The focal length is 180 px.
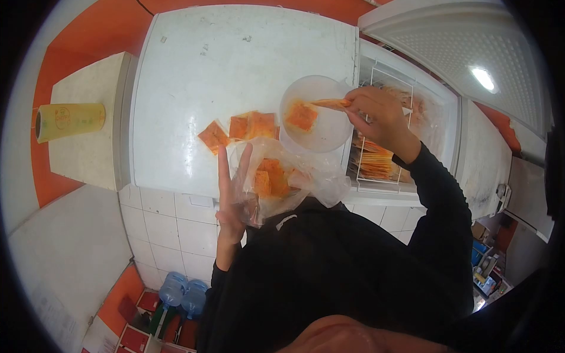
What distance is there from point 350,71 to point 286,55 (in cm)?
20.0

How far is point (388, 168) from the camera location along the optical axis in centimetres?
74.9

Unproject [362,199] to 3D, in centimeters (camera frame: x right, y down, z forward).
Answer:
(32.4, 9.6, 69.2)

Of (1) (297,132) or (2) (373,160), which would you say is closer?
(1) (297,132)

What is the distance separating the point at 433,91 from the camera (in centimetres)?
61.1

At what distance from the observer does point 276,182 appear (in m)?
0.50

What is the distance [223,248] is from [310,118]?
385 mm

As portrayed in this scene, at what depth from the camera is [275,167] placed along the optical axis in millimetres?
500

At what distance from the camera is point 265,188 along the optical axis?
48.5 centimetres

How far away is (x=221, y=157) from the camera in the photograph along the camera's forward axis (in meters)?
0.27

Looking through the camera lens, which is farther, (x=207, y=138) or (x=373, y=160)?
(x=373, y=160)

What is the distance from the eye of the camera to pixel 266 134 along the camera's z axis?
1.546 feet

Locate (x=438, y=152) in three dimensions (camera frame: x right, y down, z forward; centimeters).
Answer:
(88.0, -13.2, 74.2)

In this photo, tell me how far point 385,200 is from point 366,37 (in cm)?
68.8

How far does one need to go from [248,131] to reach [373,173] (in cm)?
55.7

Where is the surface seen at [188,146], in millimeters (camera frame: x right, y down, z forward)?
(-270, -85, 472)

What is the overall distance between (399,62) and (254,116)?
66.1 centimetres

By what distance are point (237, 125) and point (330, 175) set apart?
272mm

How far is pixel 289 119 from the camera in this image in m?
0.47

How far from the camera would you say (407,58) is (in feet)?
1.71
